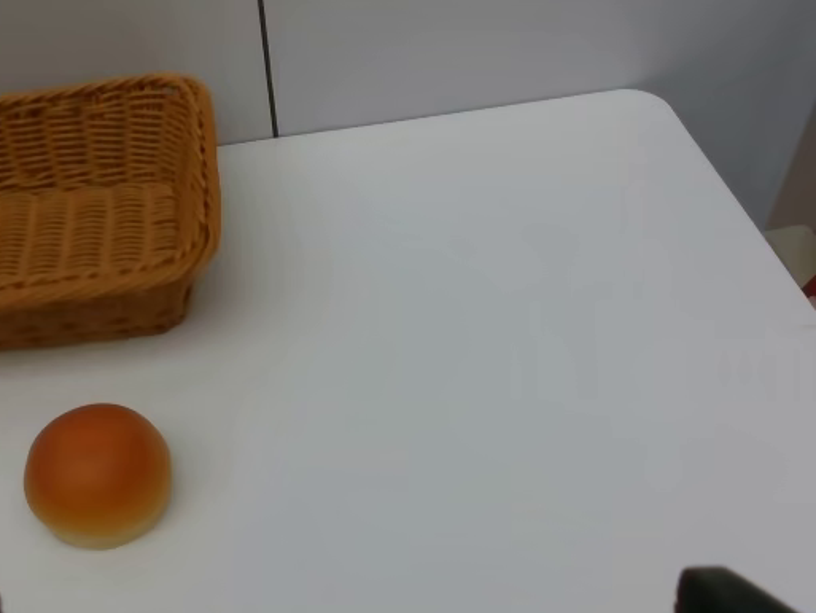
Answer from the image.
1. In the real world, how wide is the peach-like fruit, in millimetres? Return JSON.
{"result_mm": 66}
